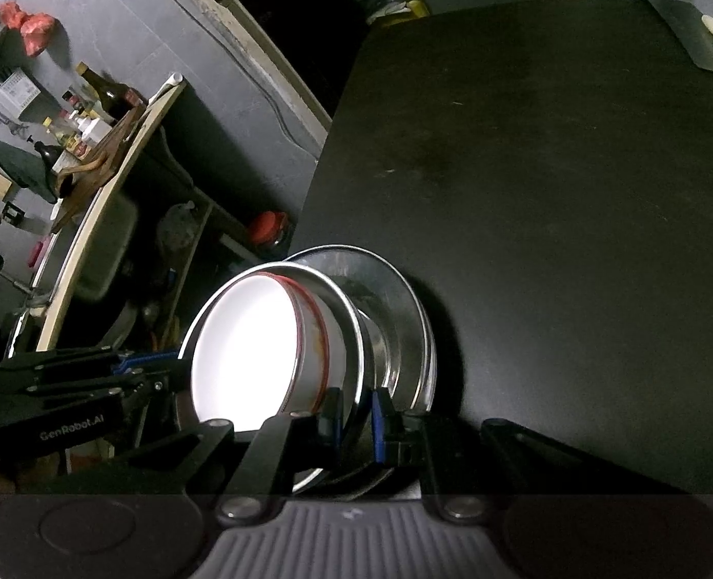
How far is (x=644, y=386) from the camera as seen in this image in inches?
6.53

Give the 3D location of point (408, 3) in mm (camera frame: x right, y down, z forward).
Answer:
(220, -1208, 1255)

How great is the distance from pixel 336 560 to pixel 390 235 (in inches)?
10.48

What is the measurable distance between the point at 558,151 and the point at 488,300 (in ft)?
0.457

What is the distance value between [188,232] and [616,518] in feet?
4.106

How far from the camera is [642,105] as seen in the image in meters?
0.232

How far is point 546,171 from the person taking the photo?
0.253 meters

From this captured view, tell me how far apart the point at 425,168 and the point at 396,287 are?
146 millimetres

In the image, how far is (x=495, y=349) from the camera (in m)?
0.220

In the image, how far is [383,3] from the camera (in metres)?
1.299

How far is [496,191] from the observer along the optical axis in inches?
10.48

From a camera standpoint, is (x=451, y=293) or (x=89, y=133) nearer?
(x=451, y=293)

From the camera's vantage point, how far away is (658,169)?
0.207 metres

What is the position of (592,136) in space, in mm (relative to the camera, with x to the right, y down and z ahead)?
(190, -126, 246)

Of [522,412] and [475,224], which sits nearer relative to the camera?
[522,412]

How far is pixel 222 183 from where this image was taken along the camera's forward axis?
1.254 metres

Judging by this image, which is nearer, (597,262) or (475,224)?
(597,262)

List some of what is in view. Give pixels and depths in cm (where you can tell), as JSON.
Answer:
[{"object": "steel plate", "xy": [400, 318]}, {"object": "white bowl", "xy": [242, 349], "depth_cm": 16.4}]
